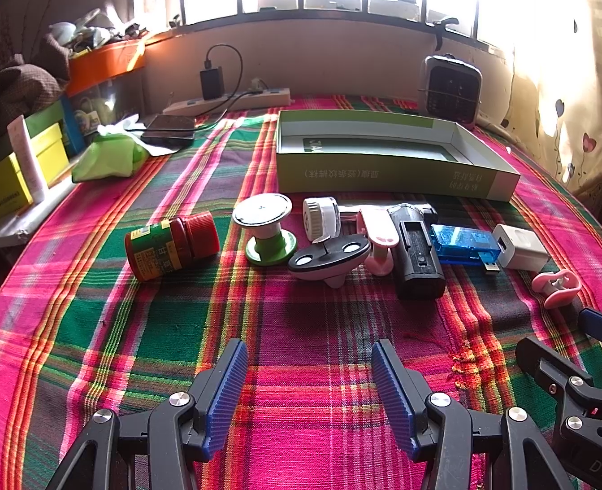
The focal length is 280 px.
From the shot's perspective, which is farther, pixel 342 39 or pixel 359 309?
pixel 342 39

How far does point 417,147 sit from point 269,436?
0.340 m

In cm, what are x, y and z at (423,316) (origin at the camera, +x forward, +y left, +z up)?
(13.4, -6.6, -3.7)

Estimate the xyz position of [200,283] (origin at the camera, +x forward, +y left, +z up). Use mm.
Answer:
(156, 60, -22)

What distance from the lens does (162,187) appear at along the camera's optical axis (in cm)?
25.2

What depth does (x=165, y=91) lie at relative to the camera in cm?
56.2

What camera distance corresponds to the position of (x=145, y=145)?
0.900 feet

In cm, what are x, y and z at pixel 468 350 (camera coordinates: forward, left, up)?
(11.7, -8.7, -5.3)

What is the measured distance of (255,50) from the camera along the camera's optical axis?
0.515m

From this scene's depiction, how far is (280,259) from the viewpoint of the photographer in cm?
16.2

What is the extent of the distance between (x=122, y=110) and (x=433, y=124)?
0.626 metres

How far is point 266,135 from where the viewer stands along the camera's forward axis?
0.338 m

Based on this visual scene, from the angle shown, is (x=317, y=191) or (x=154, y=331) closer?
(x=154, y=331)

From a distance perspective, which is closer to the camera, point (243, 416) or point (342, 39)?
point (243, 416)

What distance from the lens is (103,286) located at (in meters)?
0.154

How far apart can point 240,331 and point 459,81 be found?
1.679ft

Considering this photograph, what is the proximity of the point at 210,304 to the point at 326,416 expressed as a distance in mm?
85

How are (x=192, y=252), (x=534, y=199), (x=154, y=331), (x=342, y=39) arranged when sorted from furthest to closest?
1. (x=342, y=39)
2. (x=534, y=199)
3. (x=192, y=252)
4. (x=154, y=331)

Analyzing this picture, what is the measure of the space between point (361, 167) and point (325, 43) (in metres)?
0.492

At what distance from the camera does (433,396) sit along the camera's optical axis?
0.221 feet

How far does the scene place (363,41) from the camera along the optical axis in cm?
49.2

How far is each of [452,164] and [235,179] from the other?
19.6 cm

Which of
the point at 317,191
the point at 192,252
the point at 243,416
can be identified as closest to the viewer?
the point at 243,416
